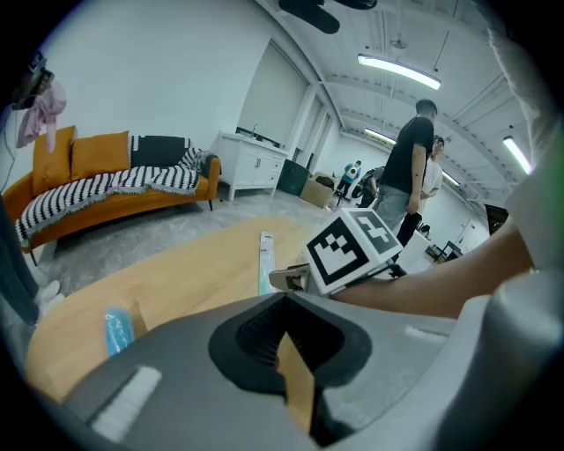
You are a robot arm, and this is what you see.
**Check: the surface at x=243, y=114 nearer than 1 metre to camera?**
No.

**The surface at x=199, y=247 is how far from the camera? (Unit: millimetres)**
About 305 millimetres.

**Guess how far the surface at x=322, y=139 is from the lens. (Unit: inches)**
About 151.9 inches.

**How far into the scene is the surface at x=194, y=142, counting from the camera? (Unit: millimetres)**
About 1233 millimetres.

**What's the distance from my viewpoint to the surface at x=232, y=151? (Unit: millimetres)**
About 1393 millimetres.

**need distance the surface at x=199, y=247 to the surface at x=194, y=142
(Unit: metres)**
About 1.635 metres.

